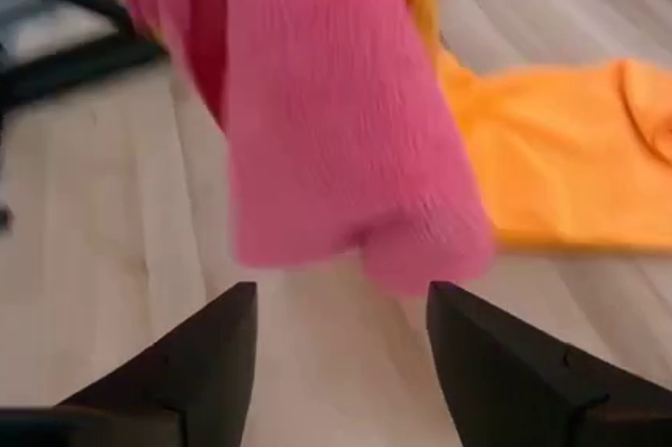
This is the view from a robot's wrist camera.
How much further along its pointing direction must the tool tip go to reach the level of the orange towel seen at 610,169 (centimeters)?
28.3 centimeters
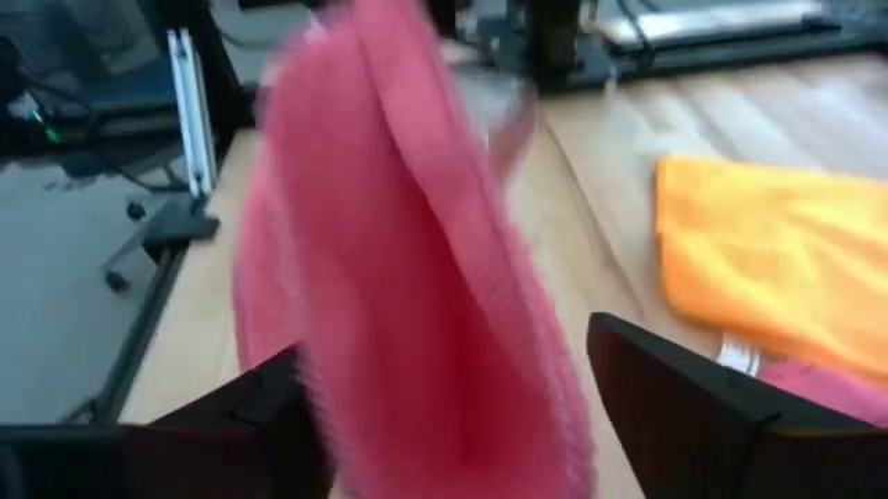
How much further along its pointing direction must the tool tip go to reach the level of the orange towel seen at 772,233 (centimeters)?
19.9 centimeters
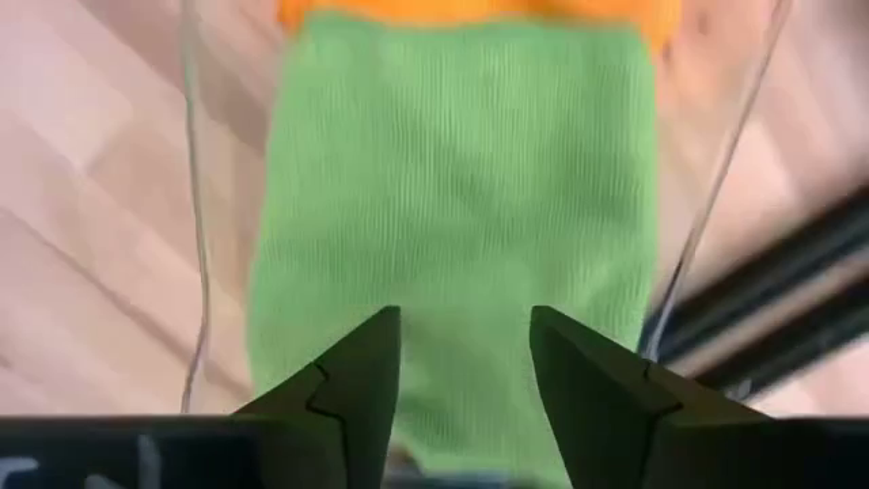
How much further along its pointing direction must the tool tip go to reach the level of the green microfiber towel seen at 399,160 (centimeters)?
9.2 centimeters
